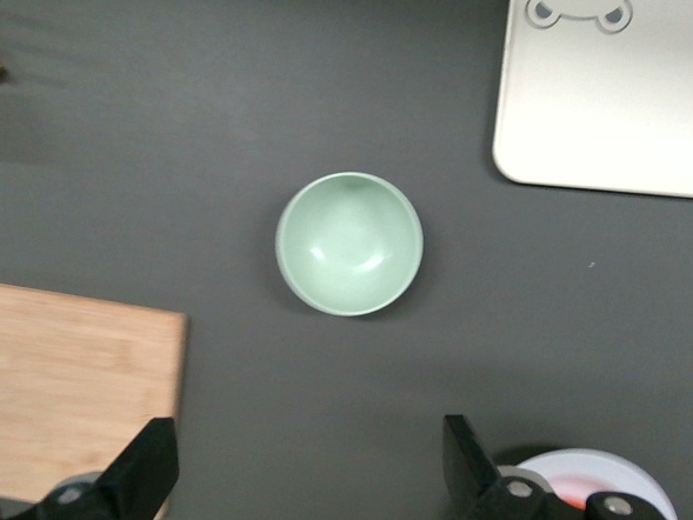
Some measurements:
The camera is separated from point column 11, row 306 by 19.1 inches.
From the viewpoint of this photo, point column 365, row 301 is 17.7 inches away.
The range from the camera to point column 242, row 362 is 19.5 inches.
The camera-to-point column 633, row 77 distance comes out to 18.3 inches.
